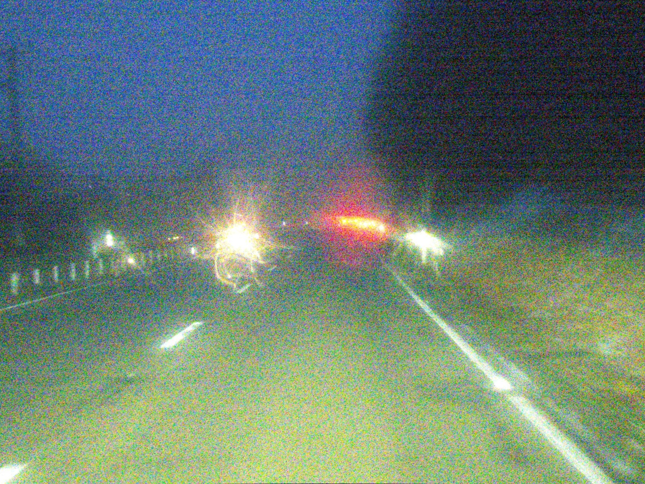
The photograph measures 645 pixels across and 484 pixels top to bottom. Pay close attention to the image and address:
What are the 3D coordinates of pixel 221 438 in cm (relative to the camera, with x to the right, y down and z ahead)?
(-71, 137, 971)

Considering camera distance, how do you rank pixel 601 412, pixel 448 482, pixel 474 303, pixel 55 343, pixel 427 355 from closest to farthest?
pixel 448 482 < pixel 601 412 < pixel 427 355 < pixel 55 343 < pixel 474 303

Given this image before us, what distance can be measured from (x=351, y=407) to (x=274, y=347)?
526 cm

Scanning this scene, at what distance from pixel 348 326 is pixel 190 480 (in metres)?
11.0

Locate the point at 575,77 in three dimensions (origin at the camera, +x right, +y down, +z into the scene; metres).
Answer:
(6.62, -4.27, 36.17)

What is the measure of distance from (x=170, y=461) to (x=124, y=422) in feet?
5.56

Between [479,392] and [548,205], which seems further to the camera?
[548,205]

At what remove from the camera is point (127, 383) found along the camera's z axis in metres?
12.7

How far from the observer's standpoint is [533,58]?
156ft

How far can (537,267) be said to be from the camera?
2504cm

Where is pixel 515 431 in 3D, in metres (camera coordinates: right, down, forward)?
(1.42, 1.38, 10.12)

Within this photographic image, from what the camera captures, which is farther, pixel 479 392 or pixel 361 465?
pixel 479 392

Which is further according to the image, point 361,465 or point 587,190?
point 587,190

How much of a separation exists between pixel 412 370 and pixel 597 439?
447cm

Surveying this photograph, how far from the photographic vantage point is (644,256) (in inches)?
709

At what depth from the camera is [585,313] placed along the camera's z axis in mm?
16755

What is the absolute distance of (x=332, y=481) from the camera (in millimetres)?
8030

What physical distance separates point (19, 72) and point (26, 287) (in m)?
12.3

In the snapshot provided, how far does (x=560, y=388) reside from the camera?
12106mm

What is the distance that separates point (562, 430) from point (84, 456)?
3.46 metres

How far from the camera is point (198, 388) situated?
12305mm

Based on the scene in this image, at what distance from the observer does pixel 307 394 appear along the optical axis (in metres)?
12.1

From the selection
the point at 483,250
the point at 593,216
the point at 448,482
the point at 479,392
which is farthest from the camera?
the point at 483,250
